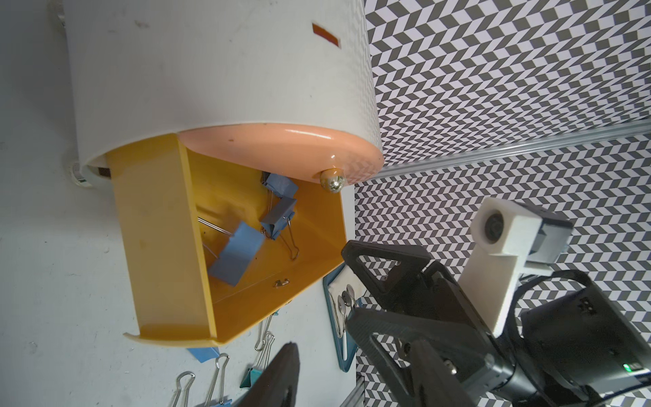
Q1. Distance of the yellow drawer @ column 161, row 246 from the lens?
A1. 13.7 cm

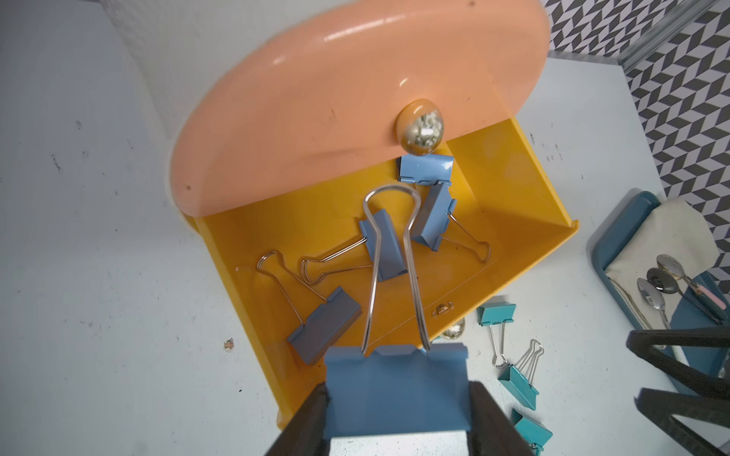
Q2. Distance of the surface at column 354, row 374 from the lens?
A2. 8.7 cm

